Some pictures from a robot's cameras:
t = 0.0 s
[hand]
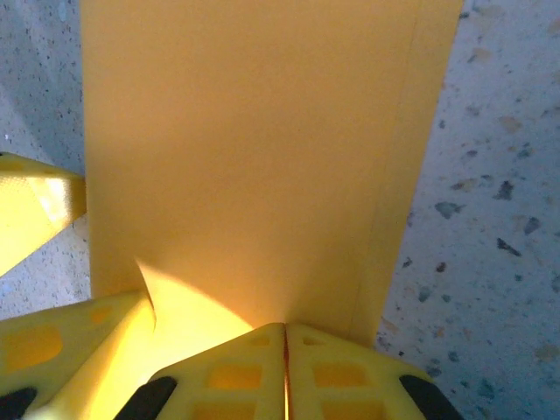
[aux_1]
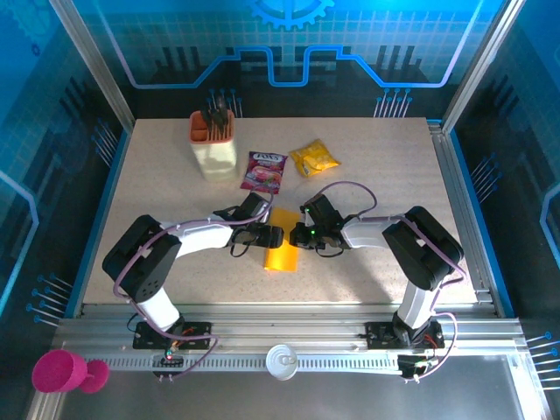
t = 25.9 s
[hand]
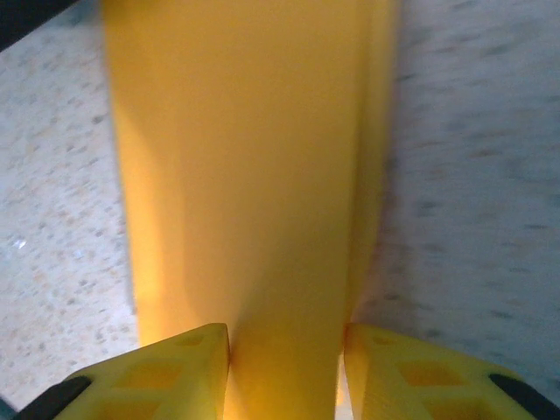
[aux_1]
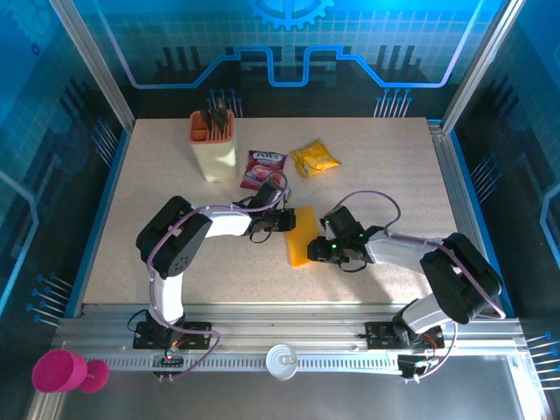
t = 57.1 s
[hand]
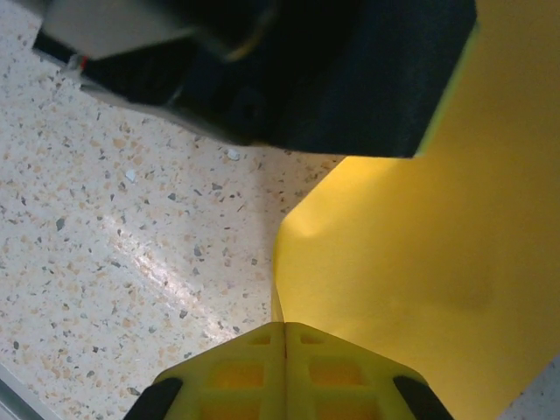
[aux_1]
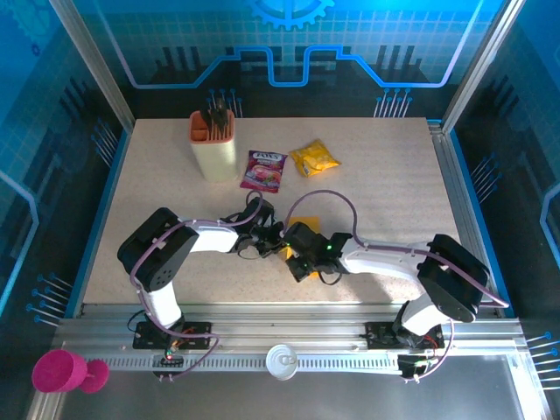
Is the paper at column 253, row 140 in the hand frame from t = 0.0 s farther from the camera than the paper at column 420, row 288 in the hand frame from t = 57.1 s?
No.
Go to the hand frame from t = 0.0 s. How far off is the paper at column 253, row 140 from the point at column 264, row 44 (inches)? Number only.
0.9
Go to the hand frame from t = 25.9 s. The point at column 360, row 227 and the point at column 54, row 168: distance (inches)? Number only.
5.5
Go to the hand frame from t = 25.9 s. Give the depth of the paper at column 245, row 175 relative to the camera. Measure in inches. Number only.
4.1
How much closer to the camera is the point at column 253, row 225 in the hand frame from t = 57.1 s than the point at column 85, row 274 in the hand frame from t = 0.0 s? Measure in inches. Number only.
1.5
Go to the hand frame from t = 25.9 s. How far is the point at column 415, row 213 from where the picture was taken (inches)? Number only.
3.2
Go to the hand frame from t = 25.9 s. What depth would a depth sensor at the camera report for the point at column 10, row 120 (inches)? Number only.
6.4
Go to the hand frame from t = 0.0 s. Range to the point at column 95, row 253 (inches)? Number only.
4.7
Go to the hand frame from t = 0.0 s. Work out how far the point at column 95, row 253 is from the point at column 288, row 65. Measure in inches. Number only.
3.6
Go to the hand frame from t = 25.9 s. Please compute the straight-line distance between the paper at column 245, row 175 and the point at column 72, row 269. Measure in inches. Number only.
4.3
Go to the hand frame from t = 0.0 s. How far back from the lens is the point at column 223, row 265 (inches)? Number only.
3.7
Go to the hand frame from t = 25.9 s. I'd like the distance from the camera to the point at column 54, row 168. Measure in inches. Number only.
6.0
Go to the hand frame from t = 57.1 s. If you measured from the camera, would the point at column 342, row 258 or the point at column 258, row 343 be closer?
point at column 258, row 343
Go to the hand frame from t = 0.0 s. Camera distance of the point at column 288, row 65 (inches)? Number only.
3.0
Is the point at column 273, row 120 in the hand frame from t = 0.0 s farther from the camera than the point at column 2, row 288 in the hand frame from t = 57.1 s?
No.
